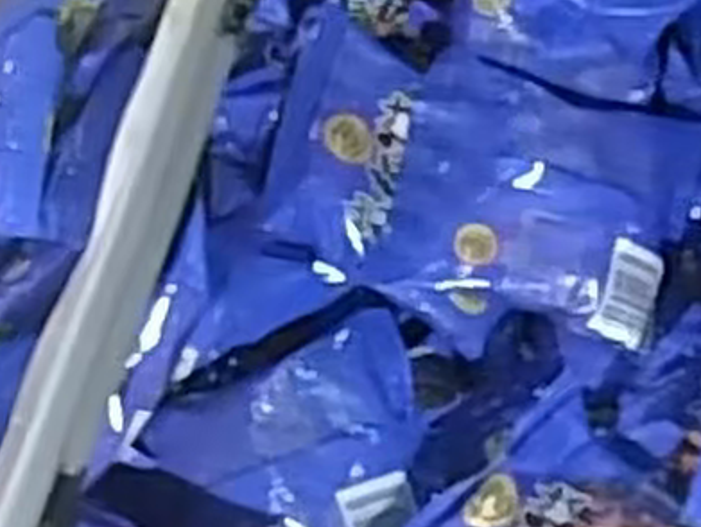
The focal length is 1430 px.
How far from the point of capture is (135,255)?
353 mm

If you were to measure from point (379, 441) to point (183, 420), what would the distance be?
65mm

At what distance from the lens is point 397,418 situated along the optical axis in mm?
471

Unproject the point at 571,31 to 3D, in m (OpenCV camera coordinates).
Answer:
(0.076, -0.080, 0.495)

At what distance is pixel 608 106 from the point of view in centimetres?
50.6

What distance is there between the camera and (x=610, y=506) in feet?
1.46

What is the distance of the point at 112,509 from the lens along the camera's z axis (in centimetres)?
44.2

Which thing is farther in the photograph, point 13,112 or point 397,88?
point 13,112

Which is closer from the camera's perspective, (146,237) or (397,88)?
(146,237)

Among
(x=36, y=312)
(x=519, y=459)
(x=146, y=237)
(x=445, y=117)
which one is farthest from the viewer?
(x=36, y=312)

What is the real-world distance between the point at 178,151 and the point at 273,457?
138 mm

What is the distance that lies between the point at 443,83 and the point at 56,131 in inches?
6.35

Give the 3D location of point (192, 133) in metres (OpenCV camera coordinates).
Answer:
(-0.040, -0.033, 0.364)

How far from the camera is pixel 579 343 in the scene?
19.67 inches

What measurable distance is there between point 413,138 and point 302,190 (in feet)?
0.15

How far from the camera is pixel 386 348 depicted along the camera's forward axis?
485 mm

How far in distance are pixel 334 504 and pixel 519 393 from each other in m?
0.08

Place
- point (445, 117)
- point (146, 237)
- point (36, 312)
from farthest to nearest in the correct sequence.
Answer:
1. point (36, 312)
2. point (445, 117)
3. point (146, 237)

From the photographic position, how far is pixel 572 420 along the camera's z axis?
1.494ft

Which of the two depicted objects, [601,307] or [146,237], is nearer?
[146,237]

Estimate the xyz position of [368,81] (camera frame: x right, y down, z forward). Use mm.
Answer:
(6, -65, 508)

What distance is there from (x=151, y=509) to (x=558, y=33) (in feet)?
0.69

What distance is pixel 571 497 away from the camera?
1.462 feet
